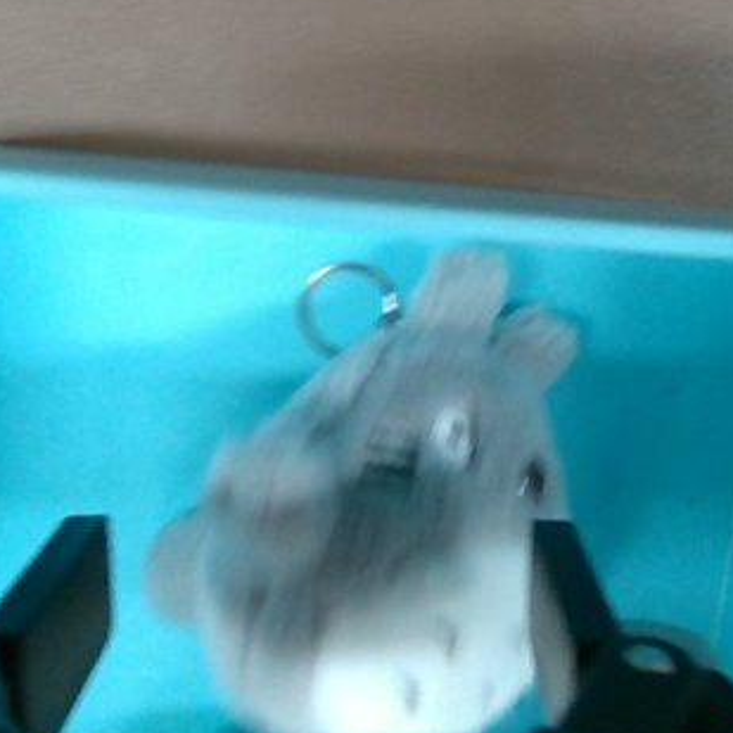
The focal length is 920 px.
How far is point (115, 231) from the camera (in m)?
0.233
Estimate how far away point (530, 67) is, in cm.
22.7
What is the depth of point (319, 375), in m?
0.186
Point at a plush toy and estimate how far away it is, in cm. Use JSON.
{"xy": [392, 589], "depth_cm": 15.8}
